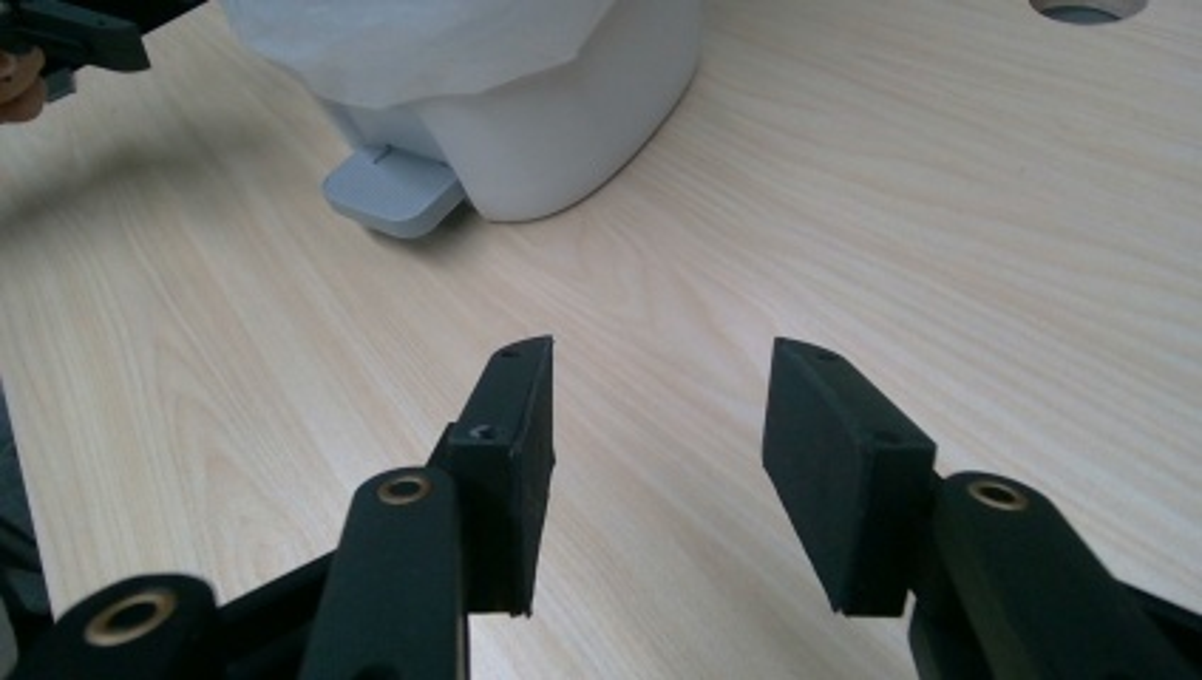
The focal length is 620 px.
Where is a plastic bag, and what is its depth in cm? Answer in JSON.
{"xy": [378, 52], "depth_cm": 20.6}
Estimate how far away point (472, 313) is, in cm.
26.5
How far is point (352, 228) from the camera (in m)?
0.312
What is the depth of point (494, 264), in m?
0.279
